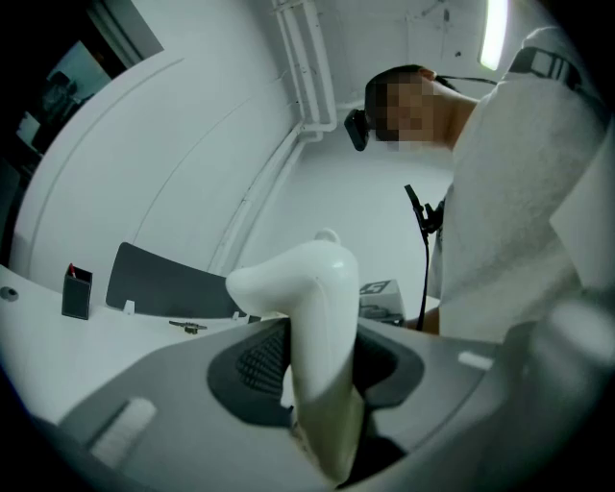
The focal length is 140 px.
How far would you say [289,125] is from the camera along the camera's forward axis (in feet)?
4.19

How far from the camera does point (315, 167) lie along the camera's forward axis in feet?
4.82

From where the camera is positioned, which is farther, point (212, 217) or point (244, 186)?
point (244, 186)

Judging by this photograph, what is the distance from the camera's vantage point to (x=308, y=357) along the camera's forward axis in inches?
3.18

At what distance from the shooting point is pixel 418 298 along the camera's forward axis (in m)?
0.82

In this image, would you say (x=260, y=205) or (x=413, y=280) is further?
(x=260, y=205)

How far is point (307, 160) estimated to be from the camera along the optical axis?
1.54 m

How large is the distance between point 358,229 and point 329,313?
43.37 inches

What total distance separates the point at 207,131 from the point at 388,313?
1.13m

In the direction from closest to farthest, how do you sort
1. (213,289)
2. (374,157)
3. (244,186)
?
(213,289) < (244,186) < (374,157)

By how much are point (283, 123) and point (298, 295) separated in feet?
5.57

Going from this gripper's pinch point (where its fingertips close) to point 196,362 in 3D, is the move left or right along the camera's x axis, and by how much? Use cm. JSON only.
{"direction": "left", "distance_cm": 5.3}

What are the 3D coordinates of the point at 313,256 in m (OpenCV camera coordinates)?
(0.003, 0.006, 0.088)

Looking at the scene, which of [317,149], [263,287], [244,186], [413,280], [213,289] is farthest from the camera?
[317,149]

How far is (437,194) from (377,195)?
0.66 meters

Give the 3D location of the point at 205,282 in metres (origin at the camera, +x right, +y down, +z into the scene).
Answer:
(-0.484, 0.169, 0.579)

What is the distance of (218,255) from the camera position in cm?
87.2

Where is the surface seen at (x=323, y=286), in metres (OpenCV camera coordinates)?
(0.008, 0.024, 0.082)

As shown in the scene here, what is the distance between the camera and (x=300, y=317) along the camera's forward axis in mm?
85

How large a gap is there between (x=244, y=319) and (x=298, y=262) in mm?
955

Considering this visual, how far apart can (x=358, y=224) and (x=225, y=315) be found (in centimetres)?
112.2

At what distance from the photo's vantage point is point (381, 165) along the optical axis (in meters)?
1.35

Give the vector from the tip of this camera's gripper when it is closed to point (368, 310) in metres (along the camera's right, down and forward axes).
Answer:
(0.075, 0.038, 0.074)

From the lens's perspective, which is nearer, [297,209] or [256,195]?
[256,195]

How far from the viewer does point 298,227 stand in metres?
1.18

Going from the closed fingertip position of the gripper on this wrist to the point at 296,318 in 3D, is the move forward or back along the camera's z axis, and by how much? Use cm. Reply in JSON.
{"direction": "back", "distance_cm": 2.3}

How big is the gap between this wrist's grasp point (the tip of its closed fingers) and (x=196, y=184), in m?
0.95
